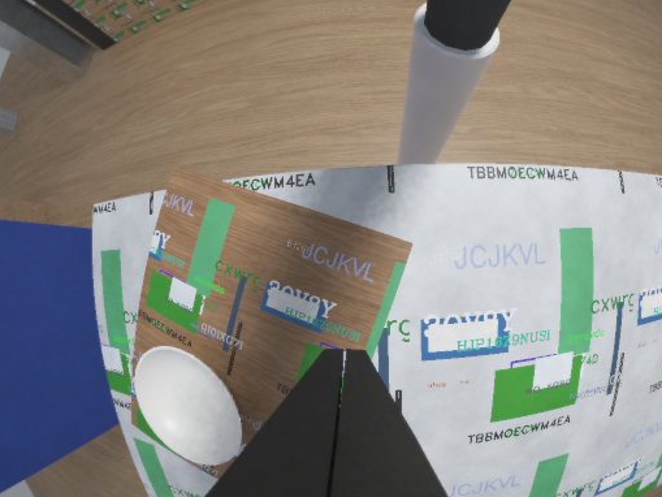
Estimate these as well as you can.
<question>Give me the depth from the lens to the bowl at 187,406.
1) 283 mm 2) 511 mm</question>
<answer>1) 283 mm</answer>
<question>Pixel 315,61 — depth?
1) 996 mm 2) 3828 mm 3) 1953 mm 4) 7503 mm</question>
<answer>1) 996 mm</answer>
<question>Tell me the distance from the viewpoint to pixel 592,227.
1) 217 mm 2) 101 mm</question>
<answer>1) 217 mm</answer>
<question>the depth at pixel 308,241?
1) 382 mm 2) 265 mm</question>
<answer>2) 265 mm</answer>
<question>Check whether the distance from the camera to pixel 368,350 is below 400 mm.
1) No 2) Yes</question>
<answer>2) Yes</answer>
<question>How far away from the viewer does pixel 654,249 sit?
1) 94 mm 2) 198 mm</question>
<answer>2) 198 mm</answer>
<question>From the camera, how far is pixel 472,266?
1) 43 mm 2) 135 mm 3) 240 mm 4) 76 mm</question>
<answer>3) 240 mm</answer>
